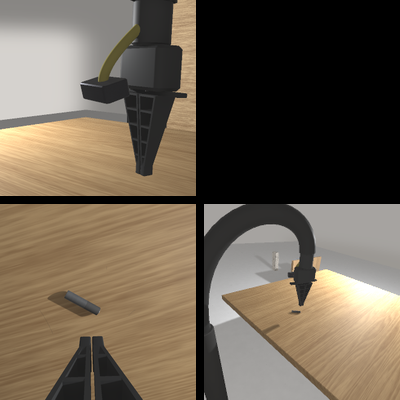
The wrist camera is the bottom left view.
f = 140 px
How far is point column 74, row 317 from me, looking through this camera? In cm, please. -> approx. 17.9 centimeters
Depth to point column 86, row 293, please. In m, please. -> approx. 0.172 meters
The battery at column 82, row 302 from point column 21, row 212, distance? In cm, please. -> approx. 11.4 centimeters
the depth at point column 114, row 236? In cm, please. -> approx. 15.8 centimeters
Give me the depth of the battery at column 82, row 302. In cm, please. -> approx. 16.4 centimeters
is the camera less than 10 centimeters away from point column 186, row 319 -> nope
